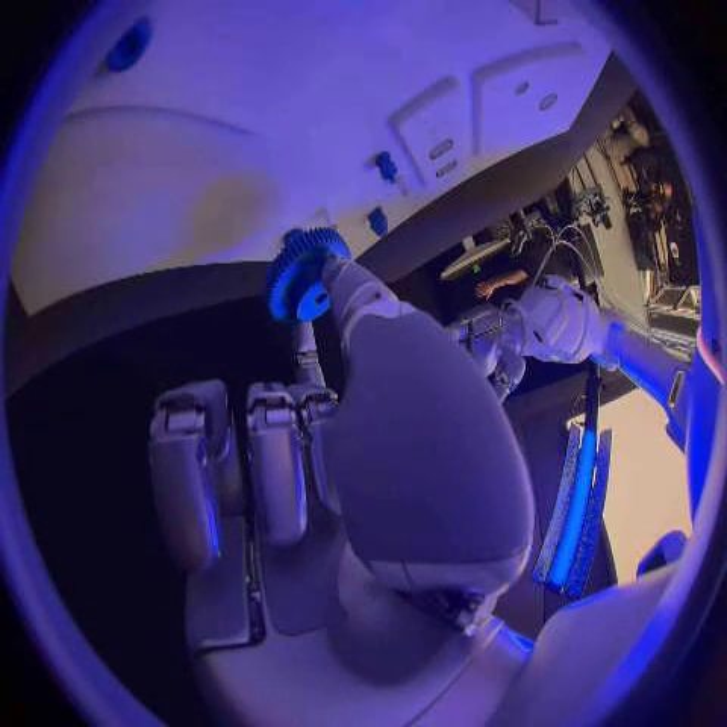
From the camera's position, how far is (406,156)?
0.14 meters

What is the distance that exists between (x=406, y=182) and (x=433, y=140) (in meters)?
0.06

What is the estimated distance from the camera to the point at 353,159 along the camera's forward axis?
128 mm

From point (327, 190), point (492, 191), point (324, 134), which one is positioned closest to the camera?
point (324, 134)

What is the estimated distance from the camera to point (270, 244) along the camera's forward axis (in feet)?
0.58

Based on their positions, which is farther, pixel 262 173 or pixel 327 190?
pixel 327 190

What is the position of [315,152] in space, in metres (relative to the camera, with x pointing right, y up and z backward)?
(-0.028, 0.112, -0.107)

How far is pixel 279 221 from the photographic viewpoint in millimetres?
154

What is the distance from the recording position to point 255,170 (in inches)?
3.75

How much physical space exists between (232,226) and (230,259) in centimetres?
4.2

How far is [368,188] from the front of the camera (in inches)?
6.69

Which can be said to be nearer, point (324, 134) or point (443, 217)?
point (324, 134)

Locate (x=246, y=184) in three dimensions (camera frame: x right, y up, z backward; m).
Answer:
(-0.072, 0.092, -0.100)

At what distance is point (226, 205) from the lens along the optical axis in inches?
4.15

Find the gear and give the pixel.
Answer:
(305, 273)

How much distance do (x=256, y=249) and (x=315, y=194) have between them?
0.234 ft

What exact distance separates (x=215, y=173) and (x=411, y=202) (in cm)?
22.2

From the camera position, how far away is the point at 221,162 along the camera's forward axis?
76 millimetres
